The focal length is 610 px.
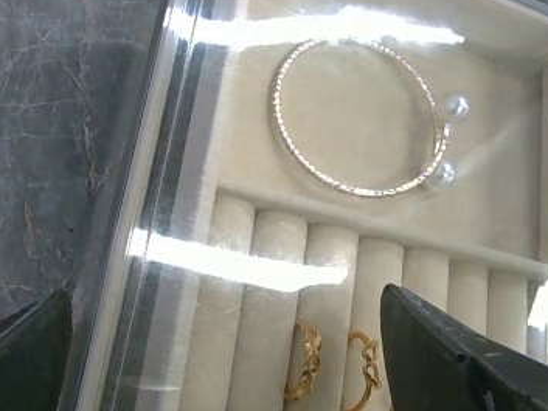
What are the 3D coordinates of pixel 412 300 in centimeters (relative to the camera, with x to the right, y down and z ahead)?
(3.0, 2.1, 13.7)

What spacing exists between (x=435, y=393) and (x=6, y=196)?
174 mm

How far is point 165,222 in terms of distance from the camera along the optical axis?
0.14m

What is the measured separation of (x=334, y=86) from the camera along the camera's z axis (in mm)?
193

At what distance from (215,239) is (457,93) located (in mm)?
104

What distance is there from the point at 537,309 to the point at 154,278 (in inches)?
4.65

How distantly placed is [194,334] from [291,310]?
27 millimetres

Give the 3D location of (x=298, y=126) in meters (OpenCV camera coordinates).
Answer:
(0.007, -0.024, 0.184)

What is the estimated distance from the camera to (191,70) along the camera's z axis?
15.6 cm

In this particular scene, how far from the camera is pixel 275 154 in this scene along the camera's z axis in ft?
0.58

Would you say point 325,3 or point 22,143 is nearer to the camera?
point 325,3

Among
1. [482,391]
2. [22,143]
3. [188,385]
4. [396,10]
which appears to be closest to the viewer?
[482,391]

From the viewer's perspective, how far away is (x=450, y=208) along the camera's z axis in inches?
7.74

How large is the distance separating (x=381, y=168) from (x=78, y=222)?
0.383 feet

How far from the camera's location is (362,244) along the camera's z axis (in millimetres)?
175

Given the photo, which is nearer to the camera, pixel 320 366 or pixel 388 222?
pixel 320 366

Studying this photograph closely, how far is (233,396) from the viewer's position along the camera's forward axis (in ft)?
0.48

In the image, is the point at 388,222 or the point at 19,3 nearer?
the point at 388,222

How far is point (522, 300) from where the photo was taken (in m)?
0.19

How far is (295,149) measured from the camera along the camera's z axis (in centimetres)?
18.0

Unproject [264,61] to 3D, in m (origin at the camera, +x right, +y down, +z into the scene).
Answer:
(-0.003, -0.044, 0.186)

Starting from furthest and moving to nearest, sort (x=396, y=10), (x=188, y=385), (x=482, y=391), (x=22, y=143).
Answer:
(x=22, y=143) → (x=396, y=10) → (x=188, y=385) → (x=482, y=391)

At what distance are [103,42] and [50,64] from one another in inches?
0.96
